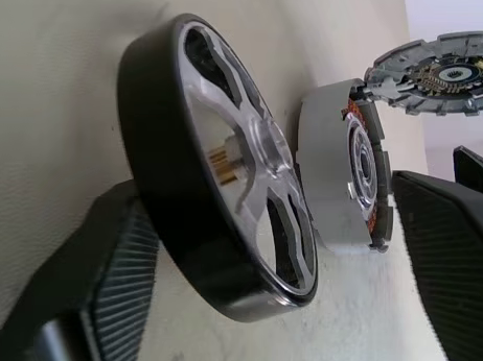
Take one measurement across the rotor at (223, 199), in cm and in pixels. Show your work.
Real size ~ 6.9 cm
Edges: (162, 25), (265, 316)
Size in pixels = sqrt((265 - 162)**2 + (316 - 25)**2) = 309 px
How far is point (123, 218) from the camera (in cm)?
7.4
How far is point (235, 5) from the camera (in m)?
0.18
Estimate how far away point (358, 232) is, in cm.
20.0
